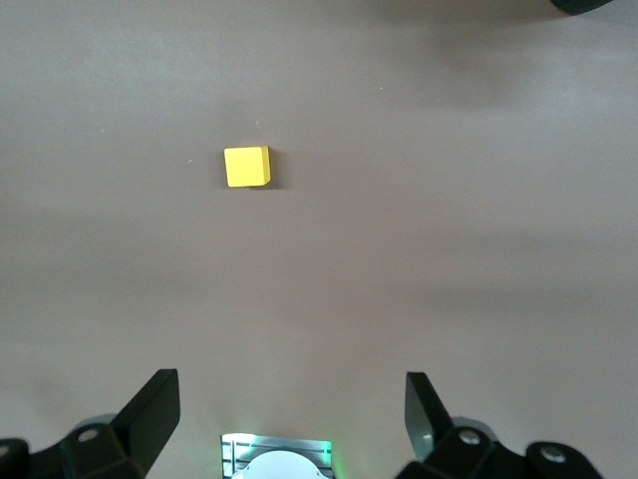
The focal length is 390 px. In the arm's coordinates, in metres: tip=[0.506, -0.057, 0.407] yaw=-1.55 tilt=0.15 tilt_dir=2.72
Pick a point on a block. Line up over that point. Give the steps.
Block: pixel (246, 166)
Spot straight below the gripper: (329, 212)
Gap right in the picture ≈ -0.106 m
Gap up in the picture ≈ 0.069 m
Picture right, in the arm's axes = (cos(yaw), sin(yaw)) = (cos(-1.55), sin(-1.55)) = (0.021, -1.000)
Picture up, in the arm's axes = (-sin(yaw), cos(yaw)) = (1.000, 0.021)
Move = gap right · picture right + gap up · picture up = -0.106 · (0.021, -1.000) + 0.069 · (1.000, 0.021) = (0.067, 0.107) m
New position = tip + move = (0.506, -0.057) + (0.067, 0.107) = (0.573, 0.050) m
Length of the move = √(0.067² + 0.107²) = 0.126 m
Already lined up (within 0.02 m)? 0.126 ≥ 0.02, so no
